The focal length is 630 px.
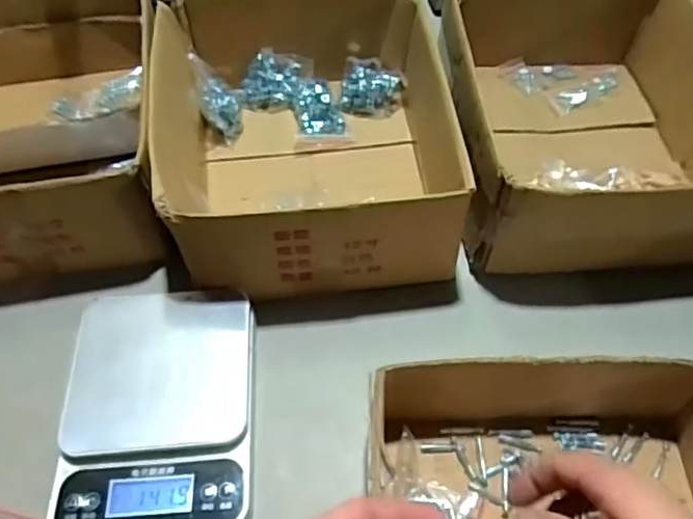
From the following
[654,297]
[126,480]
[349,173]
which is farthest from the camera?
[349,173]

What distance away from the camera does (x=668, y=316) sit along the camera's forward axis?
0.587 meters

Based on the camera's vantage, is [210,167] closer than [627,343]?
No

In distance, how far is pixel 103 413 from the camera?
19.10 inches

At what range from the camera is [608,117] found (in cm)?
70.0

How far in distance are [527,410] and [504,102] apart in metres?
0.385

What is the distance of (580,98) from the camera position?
2.355 feet

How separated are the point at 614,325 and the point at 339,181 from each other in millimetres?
308

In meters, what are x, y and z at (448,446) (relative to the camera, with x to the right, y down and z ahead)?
(0.080, 0.147, 0.489)

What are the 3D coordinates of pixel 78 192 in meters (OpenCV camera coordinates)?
(-0.219, -0.055, 0.516)

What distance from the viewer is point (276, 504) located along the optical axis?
0.491 m

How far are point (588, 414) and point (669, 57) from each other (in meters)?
0.423

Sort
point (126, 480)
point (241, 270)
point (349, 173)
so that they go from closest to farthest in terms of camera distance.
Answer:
point (126, 480), point (241, 270), point (349, 173)

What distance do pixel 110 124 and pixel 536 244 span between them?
1.461 feet

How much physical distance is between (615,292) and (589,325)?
0.144 feet

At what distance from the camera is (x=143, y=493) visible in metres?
0.463

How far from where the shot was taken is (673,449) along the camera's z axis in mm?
486

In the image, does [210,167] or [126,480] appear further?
[210,167]

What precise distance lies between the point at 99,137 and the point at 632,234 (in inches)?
21.24

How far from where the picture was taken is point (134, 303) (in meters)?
0.537

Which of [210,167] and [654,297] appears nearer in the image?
[654,297]

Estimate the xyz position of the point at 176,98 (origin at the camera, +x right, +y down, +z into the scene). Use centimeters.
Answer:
(-16.5, -15.7, 61.1)

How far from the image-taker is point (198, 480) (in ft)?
1.530
